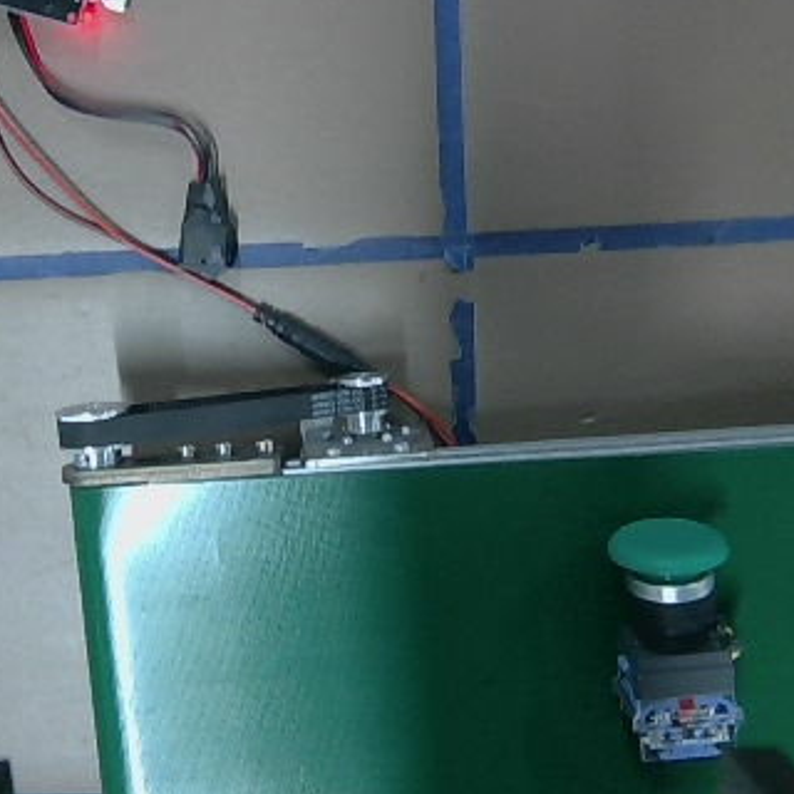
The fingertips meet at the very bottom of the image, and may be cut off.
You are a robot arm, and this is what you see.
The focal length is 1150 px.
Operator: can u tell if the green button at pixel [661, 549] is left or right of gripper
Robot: Right.
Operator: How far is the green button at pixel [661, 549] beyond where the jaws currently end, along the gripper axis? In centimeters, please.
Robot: 23.5 centimeters.
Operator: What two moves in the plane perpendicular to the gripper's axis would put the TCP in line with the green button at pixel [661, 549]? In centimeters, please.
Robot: 12.1 centimeters to the right; 3.2 centimeters down.
